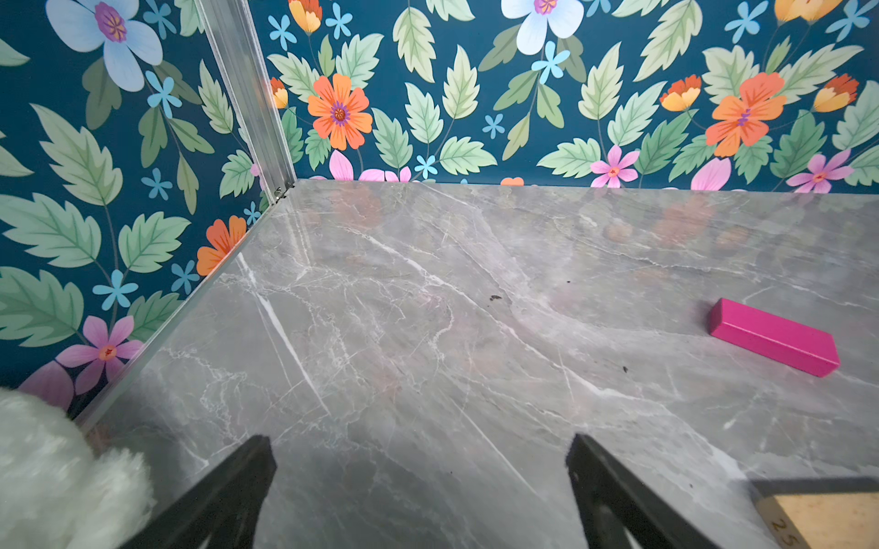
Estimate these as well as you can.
With respect to the gripper tips, the lateral displacement of the magenta block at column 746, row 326 is 23 centimetres right.
The magenta block lies ahead of the gripper tips, along the gripper axis, by 12 centimetres.
